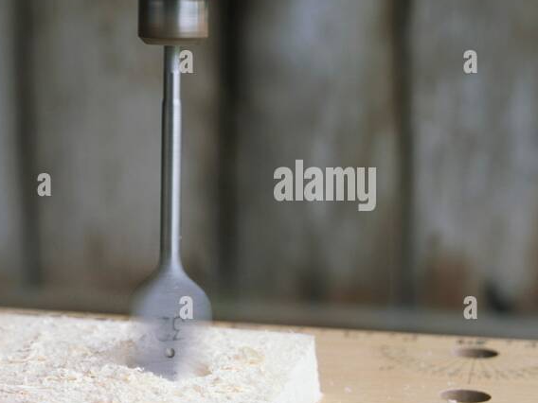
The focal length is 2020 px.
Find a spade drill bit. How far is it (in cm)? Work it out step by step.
Position in the image: (170, 279)
Edge pixels: (169, 376), (173, 44)
Apparent size = √((173 − 169)² + (376 − 44)²) = 332 px
Actual size ≈ 11.9 cm
Distance = focal length × actual size / apparent size = 2020 × 11.9 / 332 = 72.4 cm
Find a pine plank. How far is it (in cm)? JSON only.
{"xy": [58, 395], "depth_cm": 69.9}
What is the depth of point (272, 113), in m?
1.053
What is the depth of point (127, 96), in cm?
107.9
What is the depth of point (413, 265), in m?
1.036
